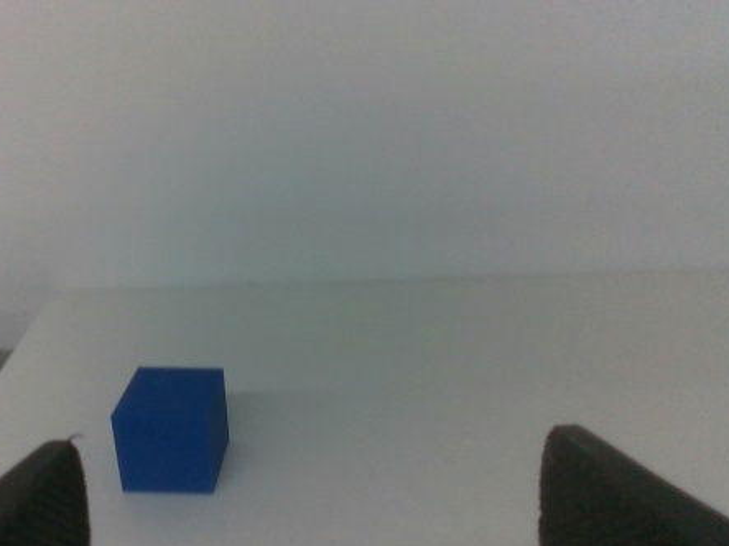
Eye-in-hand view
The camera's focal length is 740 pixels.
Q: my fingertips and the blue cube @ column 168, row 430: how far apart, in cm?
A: 28.0
